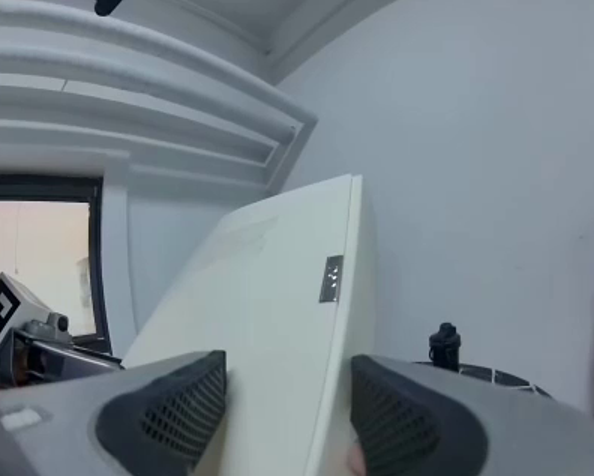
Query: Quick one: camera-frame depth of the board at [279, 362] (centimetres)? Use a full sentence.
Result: The board at [279, 362] has a depth from the camera of 9.8 centimetres.
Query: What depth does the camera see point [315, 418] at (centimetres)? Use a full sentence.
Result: In camera coordinates, point [315, 418] has a depth of 7.6 centimetres.
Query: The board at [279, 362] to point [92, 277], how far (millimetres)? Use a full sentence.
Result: From the board at [279, 362] to point [92, 277] it is 1348 millimetres.
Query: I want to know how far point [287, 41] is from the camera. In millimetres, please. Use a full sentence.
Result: Point [287, 41] has a depth from the camera of 1771 millimetres.
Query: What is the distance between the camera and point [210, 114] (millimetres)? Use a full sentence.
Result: Looking through the camera, point [210, 114] is about 1232 millimetres away.
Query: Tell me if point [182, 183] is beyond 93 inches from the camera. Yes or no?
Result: no
